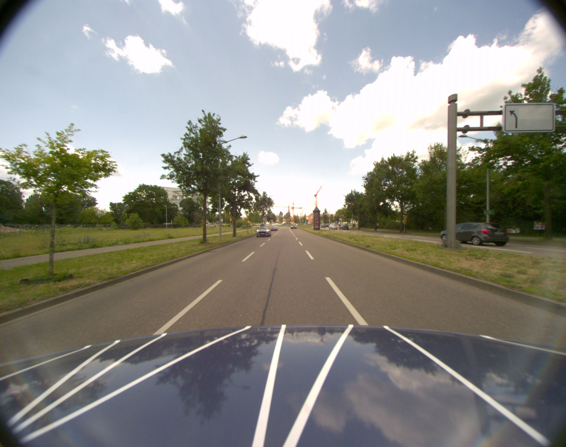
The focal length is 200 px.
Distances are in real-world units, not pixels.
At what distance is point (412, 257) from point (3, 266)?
16990mm

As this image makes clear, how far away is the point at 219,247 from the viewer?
1485cm

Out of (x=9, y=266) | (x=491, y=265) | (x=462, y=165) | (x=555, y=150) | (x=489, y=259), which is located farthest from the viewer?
(x=462, y=165)

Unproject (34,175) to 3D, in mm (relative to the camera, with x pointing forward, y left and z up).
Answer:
(5180, 6511, 1305)

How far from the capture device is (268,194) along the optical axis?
54868 mm

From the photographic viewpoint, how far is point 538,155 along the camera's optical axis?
13256 mm

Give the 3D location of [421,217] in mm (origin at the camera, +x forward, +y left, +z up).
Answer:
(36217, -25106, 1546)

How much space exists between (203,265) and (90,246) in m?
10.6

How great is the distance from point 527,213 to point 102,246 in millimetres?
42197

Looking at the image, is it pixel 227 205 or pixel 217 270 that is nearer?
pixel 217 270

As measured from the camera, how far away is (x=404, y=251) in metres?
9.54

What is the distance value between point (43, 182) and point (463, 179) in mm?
31075

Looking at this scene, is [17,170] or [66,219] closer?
[17,170]

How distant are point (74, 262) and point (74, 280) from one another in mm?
4537

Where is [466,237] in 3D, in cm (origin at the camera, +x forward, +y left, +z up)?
(1403, -1290, -82)

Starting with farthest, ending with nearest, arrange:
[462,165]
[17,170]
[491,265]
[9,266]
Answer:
[462,165]
[9,266]
[491,265]
[17,170]

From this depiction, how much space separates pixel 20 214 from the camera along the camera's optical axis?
189 ft

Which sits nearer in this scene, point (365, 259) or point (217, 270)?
point (217, 270)

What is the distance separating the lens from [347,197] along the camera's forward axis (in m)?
53.7

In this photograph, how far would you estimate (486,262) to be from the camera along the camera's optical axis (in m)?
6.91

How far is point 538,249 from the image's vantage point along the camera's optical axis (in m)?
12.8

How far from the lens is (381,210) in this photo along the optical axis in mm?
42625

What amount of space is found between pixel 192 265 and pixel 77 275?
357 cm
